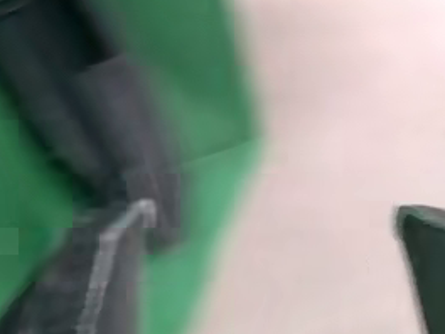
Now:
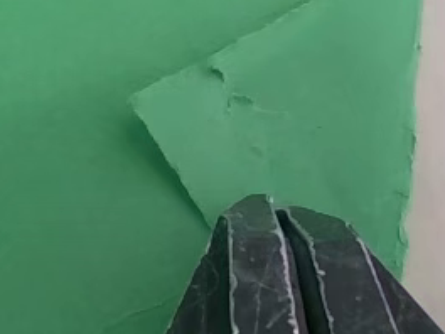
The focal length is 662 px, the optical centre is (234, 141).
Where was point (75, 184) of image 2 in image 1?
out of view
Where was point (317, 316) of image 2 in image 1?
on the gripper
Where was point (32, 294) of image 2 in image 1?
out of view
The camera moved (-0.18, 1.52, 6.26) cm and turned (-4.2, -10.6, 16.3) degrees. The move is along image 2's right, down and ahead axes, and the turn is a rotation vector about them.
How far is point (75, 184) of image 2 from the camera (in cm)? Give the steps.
In image 1: out of view, so can't triangulate
Depth ≈ 11.2 cm
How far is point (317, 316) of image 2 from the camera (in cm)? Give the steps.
In image 1: it moves with the camera, so can't triangulate
Depth ≈ 6.7 cm
